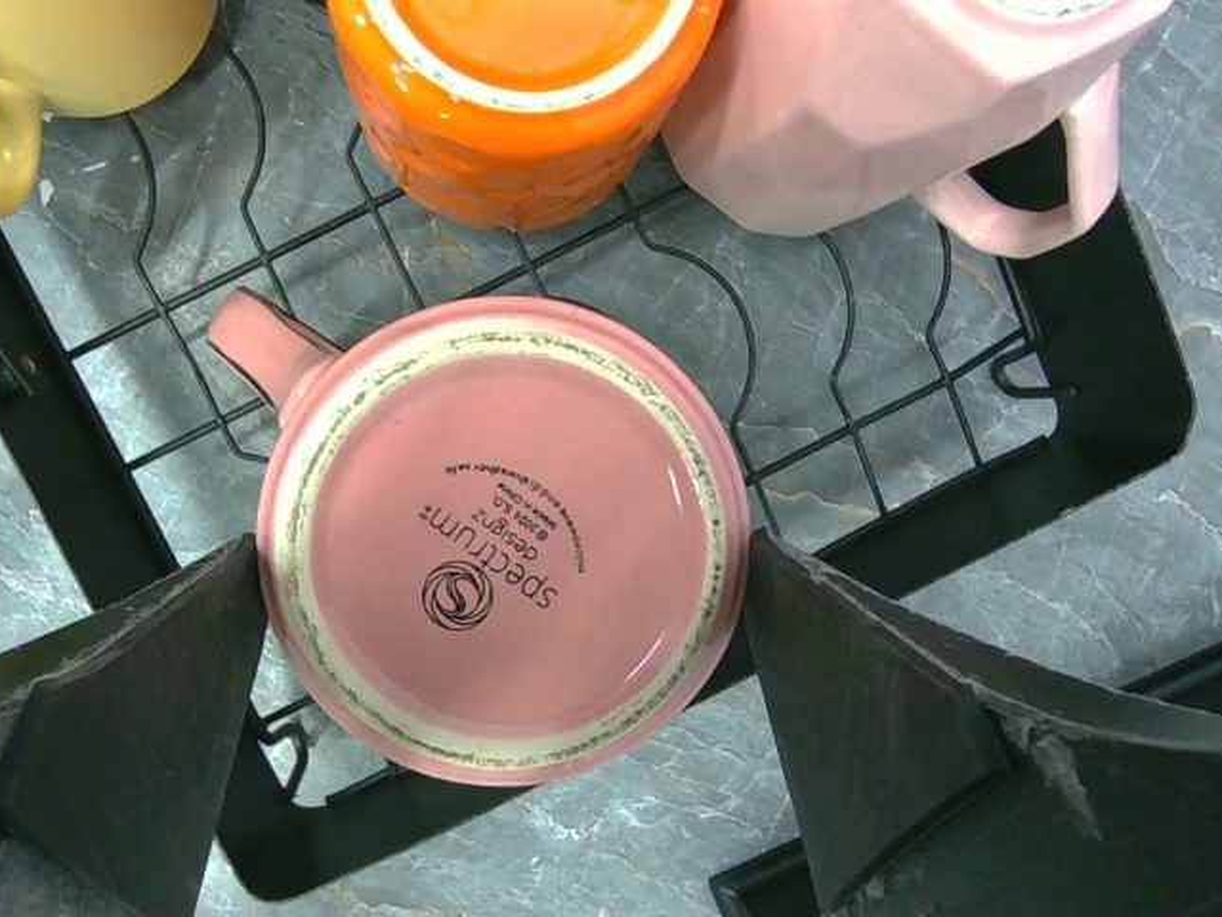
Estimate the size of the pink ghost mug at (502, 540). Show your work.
Real size ≈ 8.3 cm
Opposite edges: (256, 535), (745, 545)
Apparent size = √((745 - 256)² + (545 - 535)²) = 489 px
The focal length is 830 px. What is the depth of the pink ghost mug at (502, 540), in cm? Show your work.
Distance = focal length · real size / apparent size = 830 · 8.3 / 489 = 14.1 cm
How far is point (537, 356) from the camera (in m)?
0.136
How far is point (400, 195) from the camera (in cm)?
26.7
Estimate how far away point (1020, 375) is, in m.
0.278
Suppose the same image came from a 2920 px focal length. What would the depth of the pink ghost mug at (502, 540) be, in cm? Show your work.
Distance = focal length · real size / apparent size = 2920 · 8.3 / 489 = 49.6 cm
